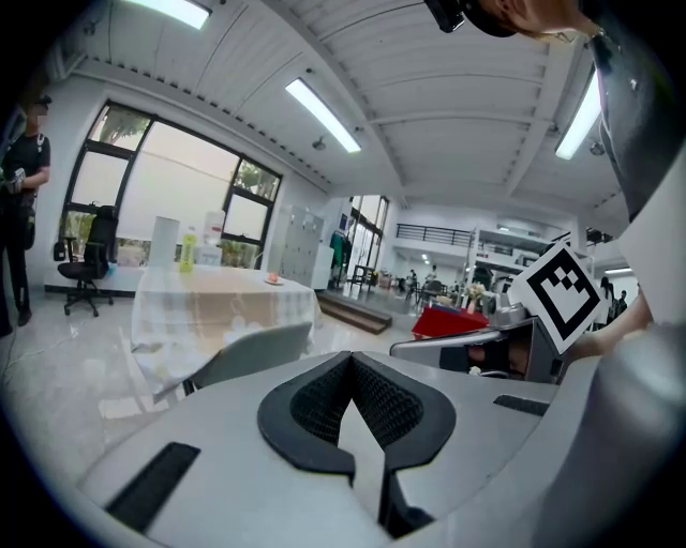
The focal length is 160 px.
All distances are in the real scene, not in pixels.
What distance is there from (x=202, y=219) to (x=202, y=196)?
397mm

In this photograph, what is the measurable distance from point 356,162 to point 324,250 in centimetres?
195.6

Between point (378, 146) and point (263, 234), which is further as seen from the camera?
point (263, 234)

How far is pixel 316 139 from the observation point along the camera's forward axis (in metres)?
2.229

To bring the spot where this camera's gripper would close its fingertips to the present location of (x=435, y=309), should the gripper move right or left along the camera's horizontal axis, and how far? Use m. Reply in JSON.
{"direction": "right", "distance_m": 0.723}

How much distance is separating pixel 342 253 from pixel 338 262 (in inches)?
11.69

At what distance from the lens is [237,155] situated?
2250mm

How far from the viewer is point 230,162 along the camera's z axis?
221.5 centimetres

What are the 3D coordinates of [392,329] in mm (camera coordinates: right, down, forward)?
(840, 990, 2704)

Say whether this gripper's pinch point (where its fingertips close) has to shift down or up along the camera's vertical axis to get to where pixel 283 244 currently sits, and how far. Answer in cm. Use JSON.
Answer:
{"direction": "up", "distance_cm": 56.5}

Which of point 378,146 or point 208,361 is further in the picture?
point 378,146

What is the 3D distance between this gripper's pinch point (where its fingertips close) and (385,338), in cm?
241.5

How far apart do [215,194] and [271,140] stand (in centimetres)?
138.7

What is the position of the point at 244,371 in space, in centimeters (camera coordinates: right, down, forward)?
(-27.5, 27.2, 36.2)

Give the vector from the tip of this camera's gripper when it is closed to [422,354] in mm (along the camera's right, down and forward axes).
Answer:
(58, 17, 12)

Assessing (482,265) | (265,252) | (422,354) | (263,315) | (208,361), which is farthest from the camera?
(265,252)

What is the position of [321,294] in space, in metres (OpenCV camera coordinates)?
(-0.519, 0.471, 3.445)

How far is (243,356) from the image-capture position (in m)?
0.347

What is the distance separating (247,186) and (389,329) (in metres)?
3.757

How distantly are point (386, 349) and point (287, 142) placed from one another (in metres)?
3.721

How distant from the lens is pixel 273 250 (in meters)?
2.891

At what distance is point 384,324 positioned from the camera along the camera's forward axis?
8.595 ft

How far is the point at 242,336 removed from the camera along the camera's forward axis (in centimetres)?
34.0

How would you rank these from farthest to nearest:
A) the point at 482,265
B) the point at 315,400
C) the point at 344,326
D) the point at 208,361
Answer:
the point at 344,326 > the point at 482,265 > the point at 208,361 > the point at 315,400

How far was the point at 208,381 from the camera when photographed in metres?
0.310

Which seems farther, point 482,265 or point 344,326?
point 344,326

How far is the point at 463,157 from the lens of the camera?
1756mm
